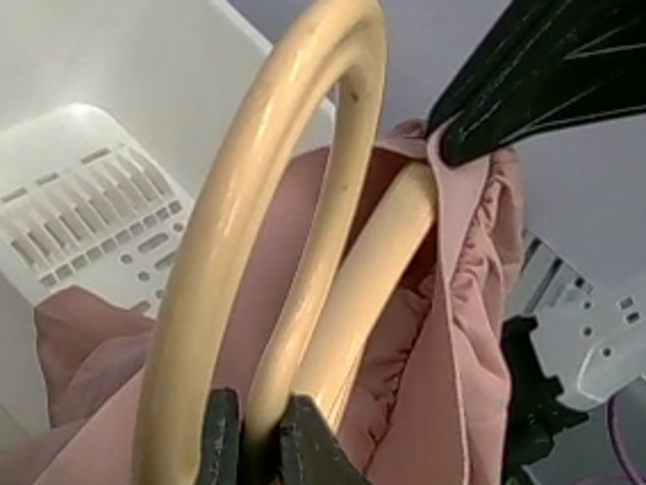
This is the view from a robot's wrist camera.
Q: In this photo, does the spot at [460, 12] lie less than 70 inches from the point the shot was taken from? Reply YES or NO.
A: YES.
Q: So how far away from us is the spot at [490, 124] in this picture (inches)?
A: 9.1
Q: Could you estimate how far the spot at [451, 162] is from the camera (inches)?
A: 9.1
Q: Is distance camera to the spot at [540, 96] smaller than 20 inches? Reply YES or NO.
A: YES.
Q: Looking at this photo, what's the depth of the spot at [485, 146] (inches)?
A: 9.3
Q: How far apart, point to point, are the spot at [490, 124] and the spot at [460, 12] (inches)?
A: 25.8
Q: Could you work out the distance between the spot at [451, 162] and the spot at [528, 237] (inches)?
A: 29.4
